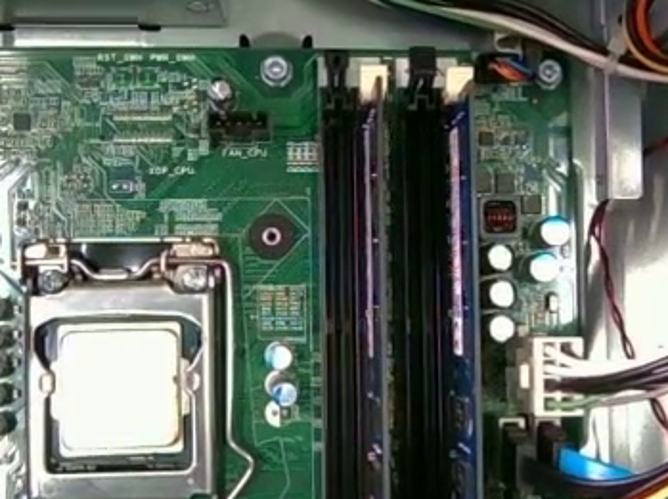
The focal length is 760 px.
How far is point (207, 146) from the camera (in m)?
0.196
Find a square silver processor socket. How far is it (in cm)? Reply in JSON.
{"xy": [119, 400], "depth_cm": 18.7}
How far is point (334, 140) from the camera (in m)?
0.195
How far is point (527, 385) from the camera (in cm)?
18.0
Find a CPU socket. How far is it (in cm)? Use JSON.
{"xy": [129, 318], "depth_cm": 18.9}
